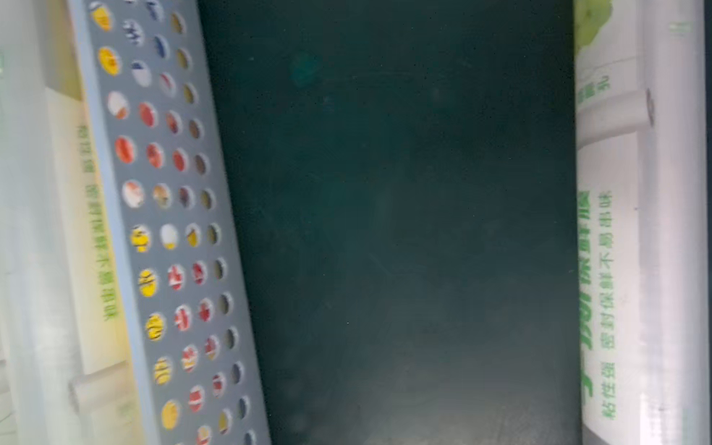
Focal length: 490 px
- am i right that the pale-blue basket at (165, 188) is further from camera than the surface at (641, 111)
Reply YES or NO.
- YES
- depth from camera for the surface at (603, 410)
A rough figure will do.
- Estimated at 17 cm.
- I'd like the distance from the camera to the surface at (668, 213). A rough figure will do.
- About 16 cm from the camera.
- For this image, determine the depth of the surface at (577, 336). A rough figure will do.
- Roughly 21 cm from the viewpoint.
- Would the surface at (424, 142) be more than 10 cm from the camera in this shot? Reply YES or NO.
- YES
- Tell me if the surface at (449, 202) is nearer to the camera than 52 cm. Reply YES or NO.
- YES
